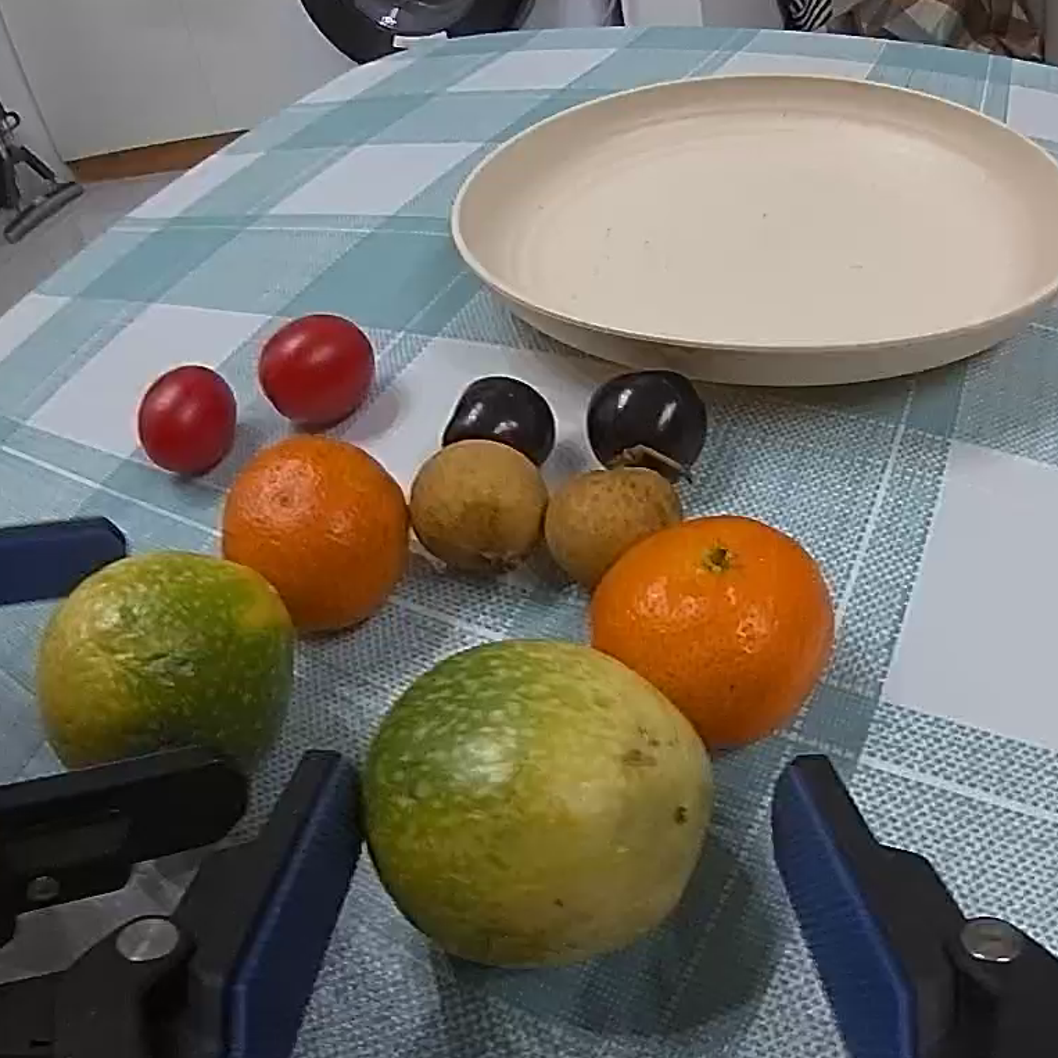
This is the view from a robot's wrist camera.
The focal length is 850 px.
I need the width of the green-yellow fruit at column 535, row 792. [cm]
about 4.5 centimeters
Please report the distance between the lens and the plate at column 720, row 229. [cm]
about 25.7 centimeters
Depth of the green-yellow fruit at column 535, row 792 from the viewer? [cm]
about 9.7 centimeters
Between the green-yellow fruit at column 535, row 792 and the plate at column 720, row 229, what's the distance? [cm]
about 21.6 centimeters
